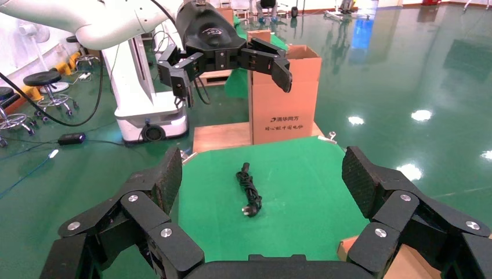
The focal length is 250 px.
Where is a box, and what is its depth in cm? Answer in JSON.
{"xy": [281, 110], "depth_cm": 159.6}
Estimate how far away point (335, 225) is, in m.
0.661
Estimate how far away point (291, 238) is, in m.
0.634
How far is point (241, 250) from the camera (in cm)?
61.0
